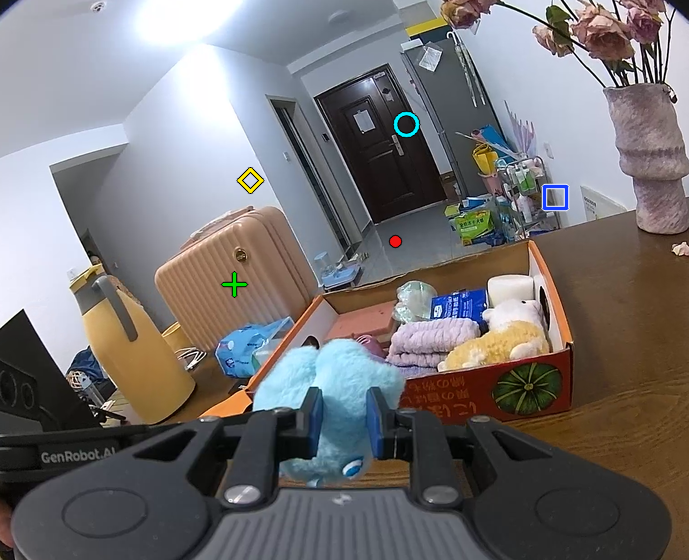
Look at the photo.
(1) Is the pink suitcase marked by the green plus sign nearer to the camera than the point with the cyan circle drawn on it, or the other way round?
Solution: the pink suitcase marked by the green plus sign
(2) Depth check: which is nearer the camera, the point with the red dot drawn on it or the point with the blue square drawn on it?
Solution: the point with the blue square drawn on it
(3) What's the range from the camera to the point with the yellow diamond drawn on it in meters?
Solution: about 2.78 metres
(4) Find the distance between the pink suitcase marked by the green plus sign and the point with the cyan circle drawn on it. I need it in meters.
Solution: about 4.32 metres
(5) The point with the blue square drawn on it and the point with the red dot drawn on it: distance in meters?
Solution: about 2.17 metres
